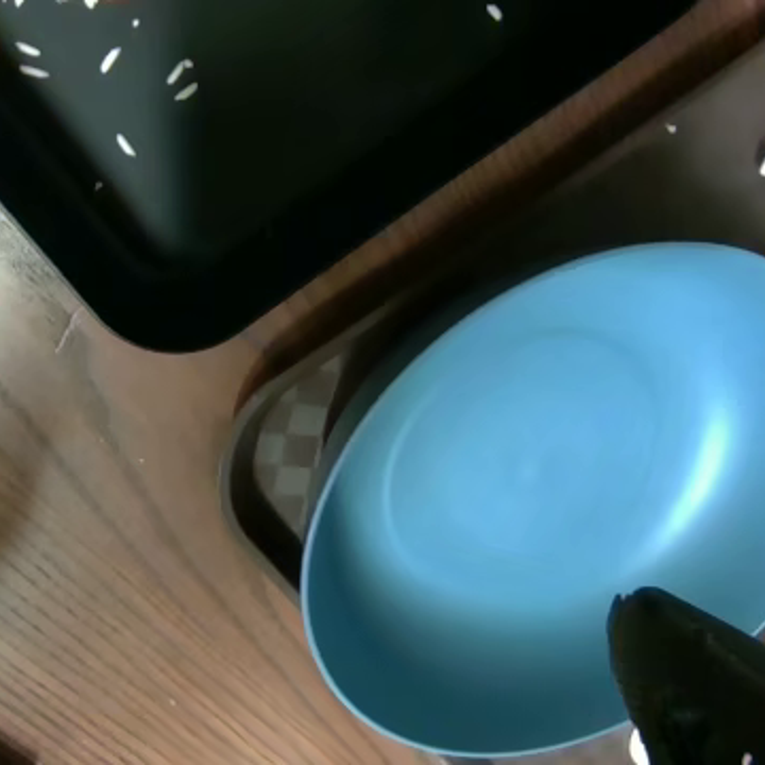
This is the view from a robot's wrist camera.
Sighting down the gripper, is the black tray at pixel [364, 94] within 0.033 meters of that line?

no

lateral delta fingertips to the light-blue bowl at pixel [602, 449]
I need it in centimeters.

It's 12.4 centimeters to the right.

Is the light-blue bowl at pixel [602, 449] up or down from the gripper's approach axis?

Move down.

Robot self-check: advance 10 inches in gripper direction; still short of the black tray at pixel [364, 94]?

no

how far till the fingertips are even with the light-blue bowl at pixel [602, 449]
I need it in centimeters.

16.2 centimeters forward.

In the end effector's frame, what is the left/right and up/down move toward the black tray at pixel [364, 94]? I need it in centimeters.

Move the gripper 2.2 centimeters to the right and 6.0 centimeters up.

